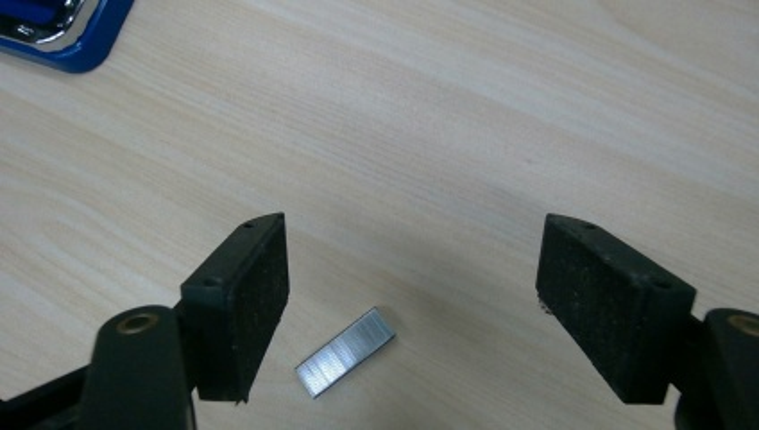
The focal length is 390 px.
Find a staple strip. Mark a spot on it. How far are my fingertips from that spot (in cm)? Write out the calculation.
Where the fingertips would meet: pixel (409, 237), depth ≈ 11.2 cm
Staple strip: pixel (346, 364), depth ≈ 13.9 cm
Forward = object depth - fingertip depth = 13.9 - 11.2 = 2.7 cm
Right of the fingertips ≈ -2.0 cm
Down from the fingertips ≈ 4.7 cm
Distance = sqrt(forward^2 + right^2 + down^2) = sqrt(2.7^2 + (-2.0)^2 + 4.7^2) = 5.8 cm
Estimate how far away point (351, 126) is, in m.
0.160
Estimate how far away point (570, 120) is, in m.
0.154
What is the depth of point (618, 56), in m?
0.158
